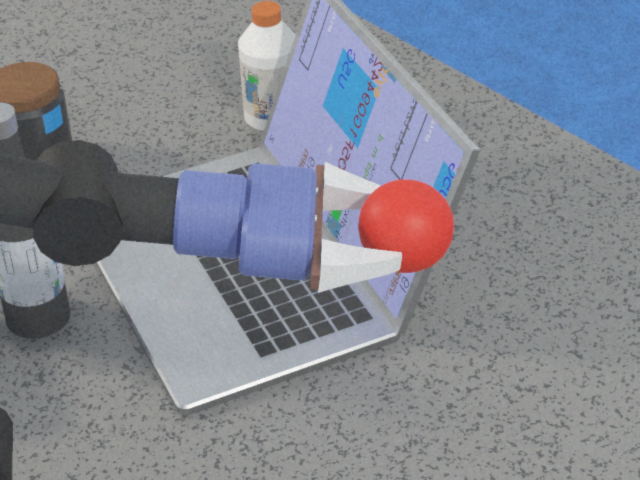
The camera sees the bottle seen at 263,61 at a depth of 1.6 m.
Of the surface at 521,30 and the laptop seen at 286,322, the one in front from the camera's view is the laptop seen at 286,322.
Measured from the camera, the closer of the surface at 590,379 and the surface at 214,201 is the surface at 214,201.
